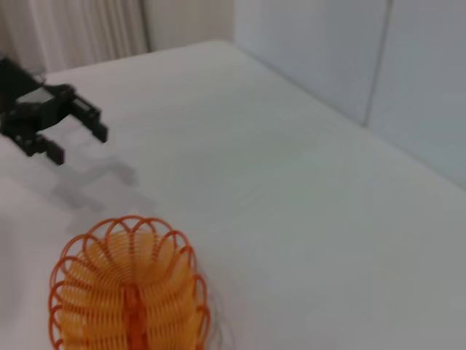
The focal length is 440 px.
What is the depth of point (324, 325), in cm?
38.2
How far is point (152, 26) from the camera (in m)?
1.783
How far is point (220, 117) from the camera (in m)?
0.688
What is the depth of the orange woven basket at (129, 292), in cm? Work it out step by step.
True size ≈ 14.6 cm
Edge pixels: (50, 282), (204, 282)
Apparent size = 204 − 50 = 154 px
Depth = focal length × true size ÷ apparent size = 440 × 14.6 ÷ 154 = 41.7 cm
